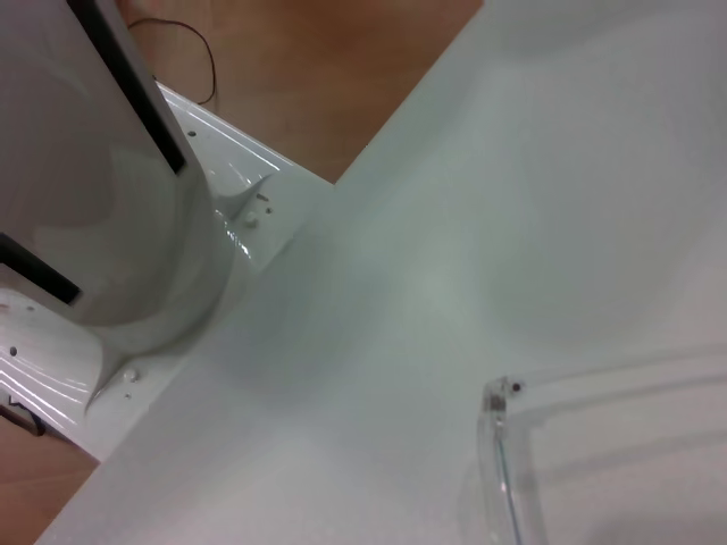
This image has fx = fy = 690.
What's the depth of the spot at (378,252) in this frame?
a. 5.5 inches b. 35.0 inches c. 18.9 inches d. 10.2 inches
d
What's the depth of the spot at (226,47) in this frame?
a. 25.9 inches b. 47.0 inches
b
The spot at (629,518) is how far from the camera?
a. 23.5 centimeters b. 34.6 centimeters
a
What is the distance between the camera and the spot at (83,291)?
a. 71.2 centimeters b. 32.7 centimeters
a
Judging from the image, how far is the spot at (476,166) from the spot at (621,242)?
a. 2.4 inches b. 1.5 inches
a
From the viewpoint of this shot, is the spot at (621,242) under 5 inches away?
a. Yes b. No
b
